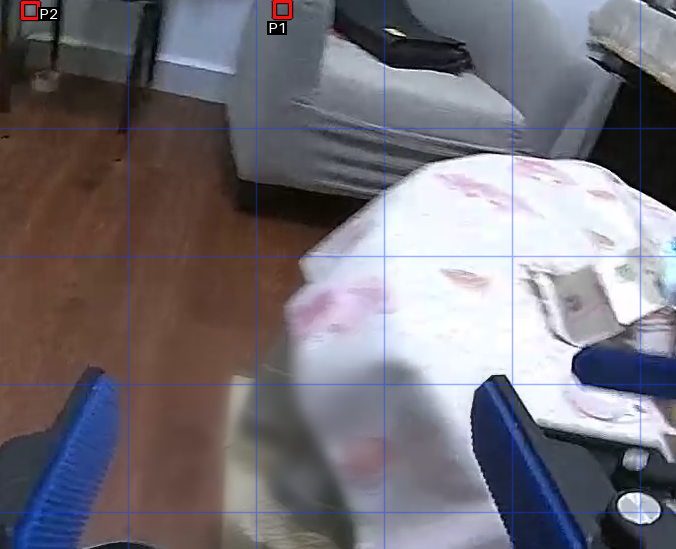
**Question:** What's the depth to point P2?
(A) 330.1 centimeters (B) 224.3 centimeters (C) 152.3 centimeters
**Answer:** C

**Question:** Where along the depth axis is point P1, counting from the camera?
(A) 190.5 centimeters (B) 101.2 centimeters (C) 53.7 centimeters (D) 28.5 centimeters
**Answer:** B

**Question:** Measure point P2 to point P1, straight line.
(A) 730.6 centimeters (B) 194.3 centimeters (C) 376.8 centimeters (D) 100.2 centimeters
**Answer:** D

